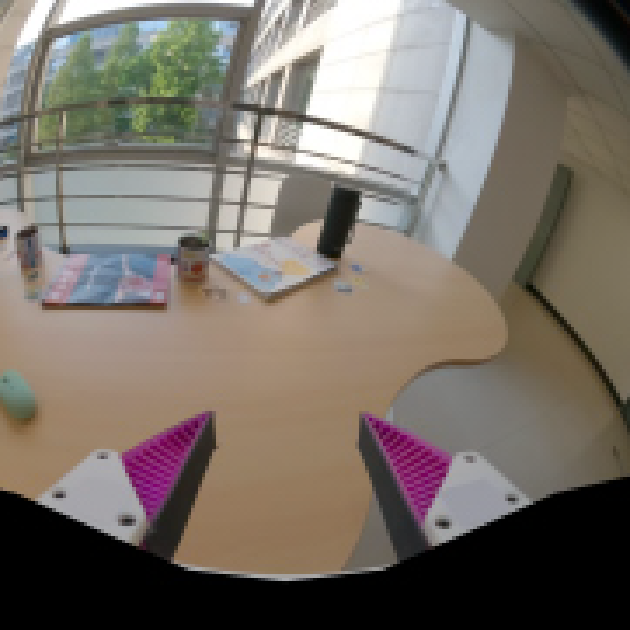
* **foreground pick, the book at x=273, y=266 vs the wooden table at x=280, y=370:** the wooden table
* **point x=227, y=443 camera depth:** 36cm
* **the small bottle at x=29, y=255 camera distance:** 45cm
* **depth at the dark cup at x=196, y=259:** 58cm
